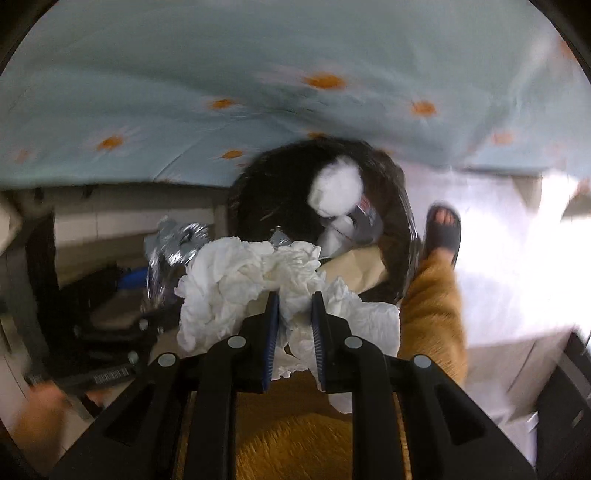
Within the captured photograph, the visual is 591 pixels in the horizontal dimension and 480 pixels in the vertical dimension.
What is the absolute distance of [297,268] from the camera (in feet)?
0.403

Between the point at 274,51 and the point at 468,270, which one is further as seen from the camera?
the point at 468,270

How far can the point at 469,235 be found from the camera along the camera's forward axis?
58.1 centimetres

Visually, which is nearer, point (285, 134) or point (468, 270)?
point (285, 134)

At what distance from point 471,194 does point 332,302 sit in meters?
0.746

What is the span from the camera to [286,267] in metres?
0.124

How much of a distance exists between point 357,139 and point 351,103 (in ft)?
0.273

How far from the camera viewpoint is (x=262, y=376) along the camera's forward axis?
0.206ft

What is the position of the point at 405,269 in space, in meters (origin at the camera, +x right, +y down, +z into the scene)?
(0.128, 0.028, 0.234)

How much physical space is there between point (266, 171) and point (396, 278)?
0.690 feet

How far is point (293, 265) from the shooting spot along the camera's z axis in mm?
125

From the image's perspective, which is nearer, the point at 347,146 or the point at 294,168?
the point at 347,146

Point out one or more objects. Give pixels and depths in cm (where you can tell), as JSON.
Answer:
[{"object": "crumpled white tissue", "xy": [240, 284], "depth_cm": 11.5}, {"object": "foil", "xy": [174, 244]}, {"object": "dark slipper", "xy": [443, 229]}]

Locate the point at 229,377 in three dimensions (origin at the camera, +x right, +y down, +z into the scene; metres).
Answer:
(-0.019, 0.040, 0.058)

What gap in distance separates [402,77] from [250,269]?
0.145 metres

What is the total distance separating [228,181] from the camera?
35.5cm

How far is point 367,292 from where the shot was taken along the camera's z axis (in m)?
0.271

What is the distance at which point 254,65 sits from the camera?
9.4 centimetres
